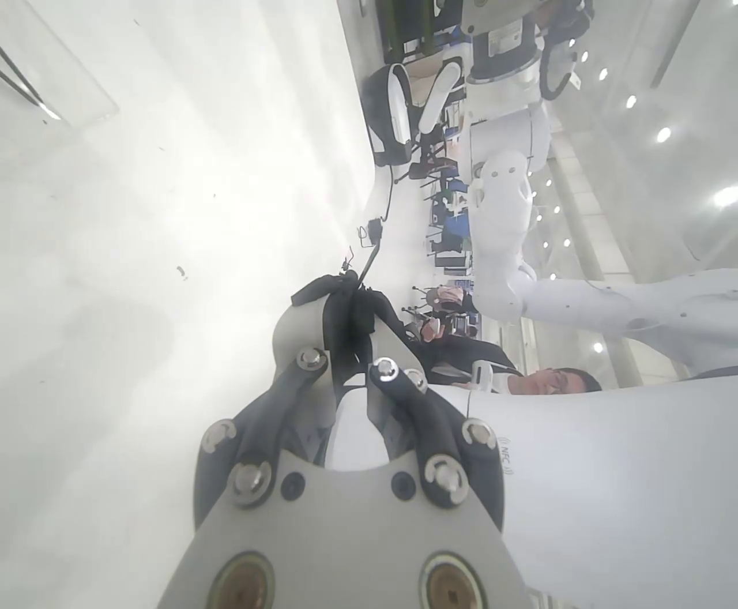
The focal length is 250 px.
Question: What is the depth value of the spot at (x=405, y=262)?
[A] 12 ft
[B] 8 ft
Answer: [A] 12 ft

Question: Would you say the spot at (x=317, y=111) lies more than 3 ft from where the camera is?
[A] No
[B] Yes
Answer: [A] No

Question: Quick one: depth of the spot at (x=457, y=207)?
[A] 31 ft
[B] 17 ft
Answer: [B] 17 ft

